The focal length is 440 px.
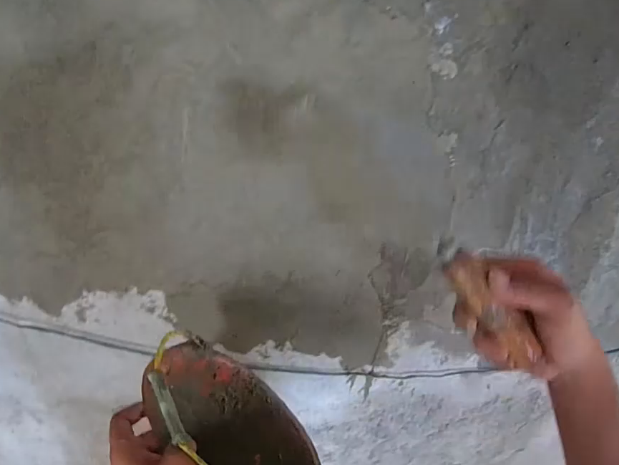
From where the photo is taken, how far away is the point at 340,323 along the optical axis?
0.689 meters

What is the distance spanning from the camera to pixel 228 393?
0.627 metres

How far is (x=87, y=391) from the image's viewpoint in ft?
2.478

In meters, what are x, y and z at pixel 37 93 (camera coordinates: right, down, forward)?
(-0.327, -0.178, 0.446)

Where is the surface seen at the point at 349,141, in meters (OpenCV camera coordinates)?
(0.048, -0.110, 0.524)

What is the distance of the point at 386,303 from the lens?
666 millimetres

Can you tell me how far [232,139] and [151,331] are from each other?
34.7cm

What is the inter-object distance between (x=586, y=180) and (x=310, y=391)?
601 mm

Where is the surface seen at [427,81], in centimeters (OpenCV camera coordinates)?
(13.9, -17.9, 48.5)

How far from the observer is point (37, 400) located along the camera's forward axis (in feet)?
2.494

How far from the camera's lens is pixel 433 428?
892 mm

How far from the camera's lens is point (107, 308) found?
0.640 meters

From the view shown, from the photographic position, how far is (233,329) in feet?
2.243

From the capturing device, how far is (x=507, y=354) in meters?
0.333
